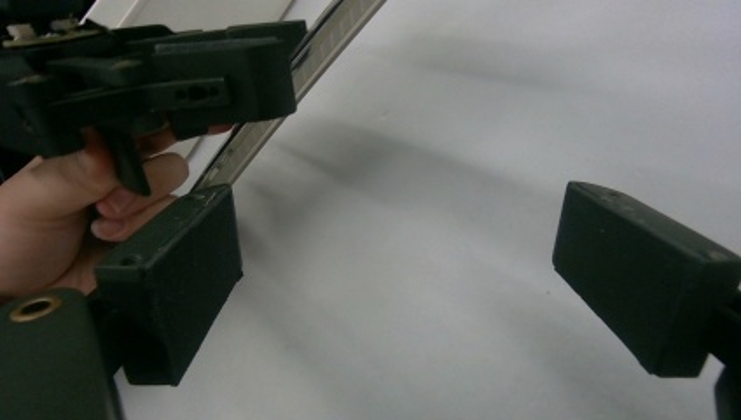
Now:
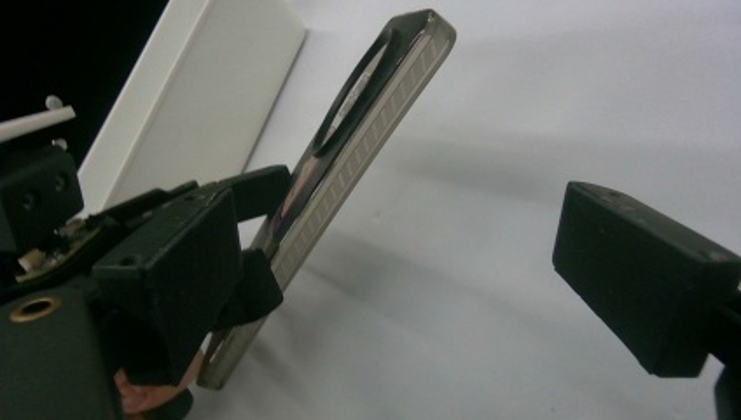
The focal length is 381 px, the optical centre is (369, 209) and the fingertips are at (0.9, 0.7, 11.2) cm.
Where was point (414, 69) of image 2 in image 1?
out of view
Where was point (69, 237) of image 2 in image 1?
[65, 30]
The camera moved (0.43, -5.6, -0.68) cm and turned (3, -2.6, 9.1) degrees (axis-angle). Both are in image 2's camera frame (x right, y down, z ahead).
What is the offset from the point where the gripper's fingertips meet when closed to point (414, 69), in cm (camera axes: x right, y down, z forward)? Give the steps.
In image 1: out of view, so can't triangulate
Depth by eye ≈ 13.1 cm
Right of the camera = (x - centre x) × depth / focal length = (414 - 369) × 13.1 / 381 = 1.5 cm
Down from the camera = (y - centre y) × depth / focal length = (69 - 209) × 13.1 / 381 = -4.8 cm
From the fingertips = (right, down, depth) - fingertips = (1.5, -4.8, 13.1) - (0.9, 0.7, 11.2) = (0.6, -5.5, 1.9) cm
Between the fingers? no
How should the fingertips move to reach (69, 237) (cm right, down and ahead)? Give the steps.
In image 1: (65, 30)
Lens distortion: small
Corrected for the turn = (65, 30) rotated by (-3, 2.6, -9.1) degrees = (76, 105)
Parallax in y = 105 - 237 = -132 px
Pixels from centre = 105 - 209 = -104 px
Depth = (focal length × move down - pixels from centre × move ahead) / parallax = (381 × (-5.6) - (-104) × (-0.68)) / (-132) = (-2133.6 - 70.72) / (-132) = -2204.32 / (-132) = 16.7 cm
Right of the camera ≈ -13.3 cm
Down from the camera ≈ 1.2 cm
From the fingertips = (right, down, depth) - fingertips = (-13.3, 1.2, 16.7) - (0.9, 0.7, 11.2) = (-14.2, 0.5, 5.5) cm
Between the fingers? no
